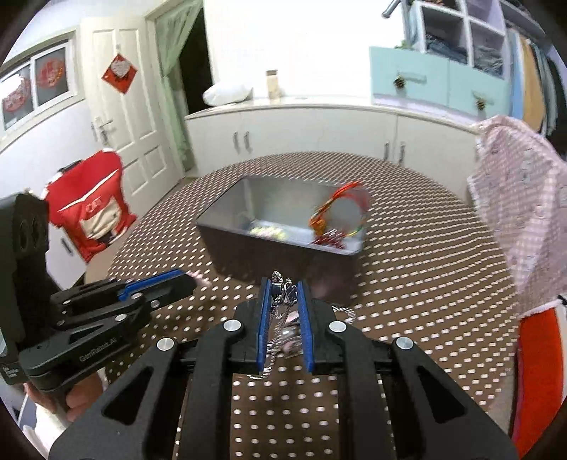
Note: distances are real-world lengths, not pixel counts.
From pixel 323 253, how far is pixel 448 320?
13.9 centimetres

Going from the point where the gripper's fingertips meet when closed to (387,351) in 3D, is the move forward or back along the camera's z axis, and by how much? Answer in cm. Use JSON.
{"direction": "back", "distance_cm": 6.4}

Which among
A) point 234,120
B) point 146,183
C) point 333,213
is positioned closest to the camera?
point 333,213

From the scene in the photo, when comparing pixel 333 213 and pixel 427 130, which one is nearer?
pixel 333 213

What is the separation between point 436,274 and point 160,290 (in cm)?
25.0

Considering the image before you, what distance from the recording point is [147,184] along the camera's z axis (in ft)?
5.61

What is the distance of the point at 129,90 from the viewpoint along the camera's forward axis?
1225 mm

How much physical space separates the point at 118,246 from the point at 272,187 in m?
0.84

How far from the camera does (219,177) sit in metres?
0.41

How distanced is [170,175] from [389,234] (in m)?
2.28

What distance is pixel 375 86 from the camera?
74.3cm

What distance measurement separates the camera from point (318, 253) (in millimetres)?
144

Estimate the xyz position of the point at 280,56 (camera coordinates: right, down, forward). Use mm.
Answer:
(-19, -1122, 1082)

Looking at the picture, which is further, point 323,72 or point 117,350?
point 323,72

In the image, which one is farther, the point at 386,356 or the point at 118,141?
the point at 118,141

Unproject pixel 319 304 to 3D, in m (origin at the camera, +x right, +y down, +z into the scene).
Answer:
(0.017, 0.034, 0.096)

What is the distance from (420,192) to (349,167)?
5.71 inches

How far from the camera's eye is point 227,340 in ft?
0.23

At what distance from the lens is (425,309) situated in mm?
158

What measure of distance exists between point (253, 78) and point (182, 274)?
5.078 feet

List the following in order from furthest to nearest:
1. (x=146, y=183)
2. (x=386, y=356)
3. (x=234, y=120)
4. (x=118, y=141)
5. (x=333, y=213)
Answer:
(x=146, y=183), (x=118, y=141), (x=234, y=120), (x=333, y=213), (x=386, y=356)

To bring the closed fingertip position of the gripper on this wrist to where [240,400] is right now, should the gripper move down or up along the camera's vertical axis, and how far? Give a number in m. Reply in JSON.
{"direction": "down", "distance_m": 0.086}

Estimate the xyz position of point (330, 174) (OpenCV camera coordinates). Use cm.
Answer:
(8.6, -10.2, 38.1)

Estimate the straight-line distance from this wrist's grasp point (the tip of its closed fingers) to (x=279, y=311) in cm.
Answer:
1.6

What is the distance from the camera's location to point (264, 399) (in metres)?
0.12

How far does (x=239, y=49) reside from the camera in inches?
43.68

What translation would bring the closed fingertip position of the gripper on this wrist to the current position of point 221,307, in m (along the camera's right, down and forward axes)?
(-0.058, 0.034, 0.058)
